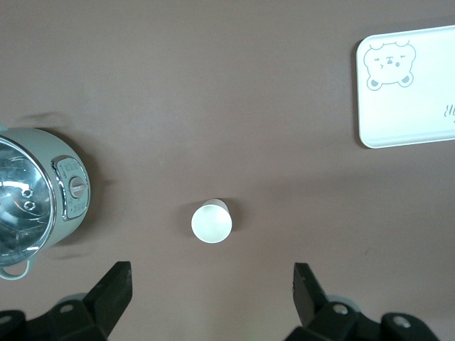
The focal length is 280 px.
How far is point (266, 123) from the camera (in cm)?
57.4
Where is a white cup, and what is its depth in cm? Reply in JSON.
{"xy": [210, 222], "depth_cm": 50.8}
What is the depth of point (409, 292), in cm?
63.2
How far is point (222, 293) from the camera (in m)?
0.637
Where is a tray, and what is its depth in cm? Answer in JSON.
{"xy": [405, 67], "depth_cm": 54.9}
